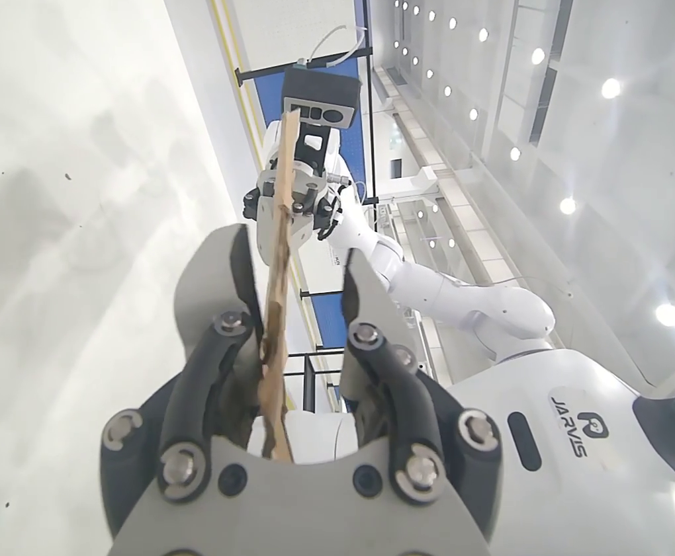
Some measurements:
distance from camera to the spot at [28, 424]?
About 20.4 cm.
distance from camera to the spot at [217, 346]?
About 8.3 cm.
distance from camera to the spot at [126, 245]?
About 32.5 cm.
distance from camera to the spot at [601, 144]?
About 369.4 cm.
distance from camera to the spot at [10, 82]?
About 19.1 cm.
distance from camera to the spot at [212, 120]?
About 201.0 cm.
